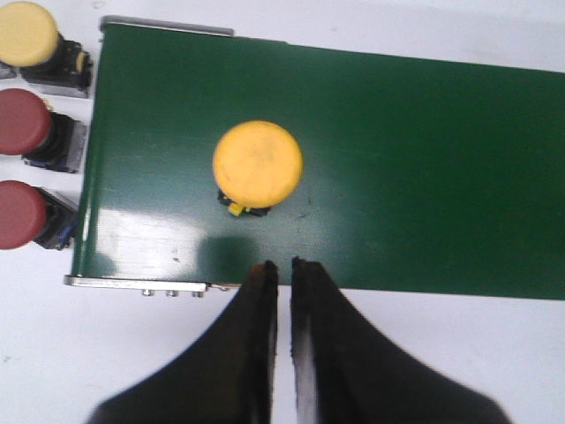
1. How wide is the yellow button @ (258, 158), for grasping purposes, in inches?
Around 1.5 inches across.
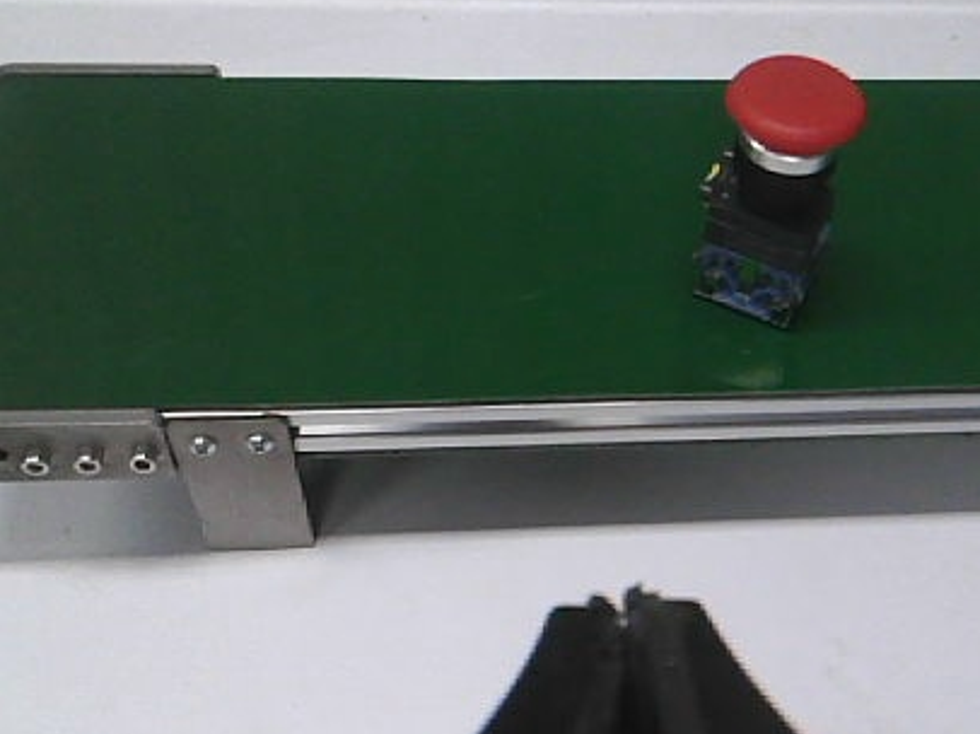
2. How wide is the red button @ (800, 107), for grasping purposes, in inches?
Around 1.5 inches across.
